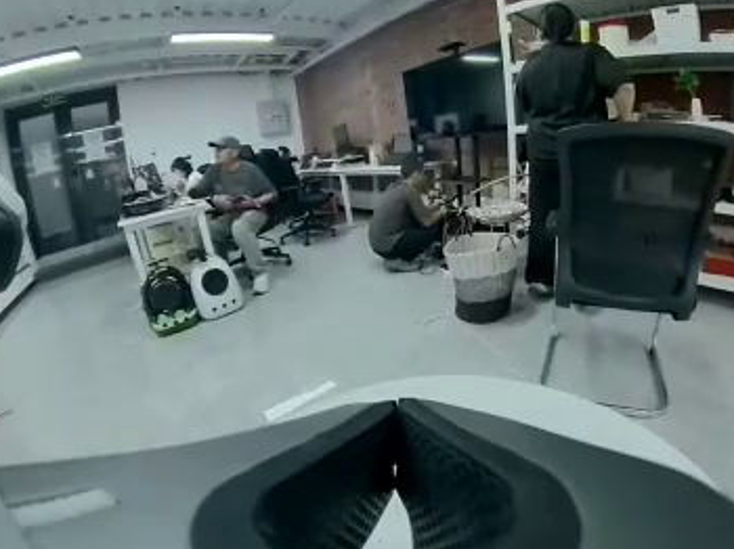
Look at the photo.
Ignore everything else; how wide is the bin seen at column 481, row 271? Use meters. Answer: 0.354 meters
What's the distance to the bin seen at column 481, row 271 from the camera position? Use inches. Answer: 59.5 inches
